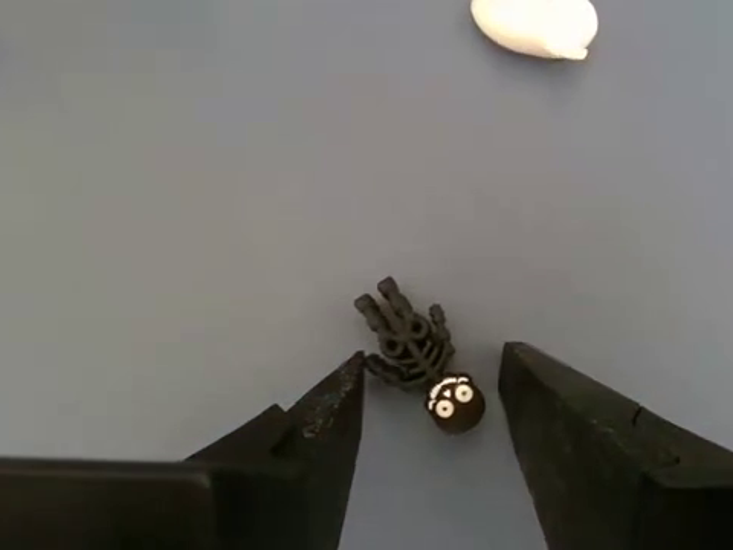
depth at pixel (226,29):
5 inches
range to the skull at (455,401):
4 inches
pixel (347,86) depth from viewpoint:
5 inches
viewer distance to pixel (613,265):
4 inches
measured distance pixel (200,372) to pixel (397,231):
2 inches
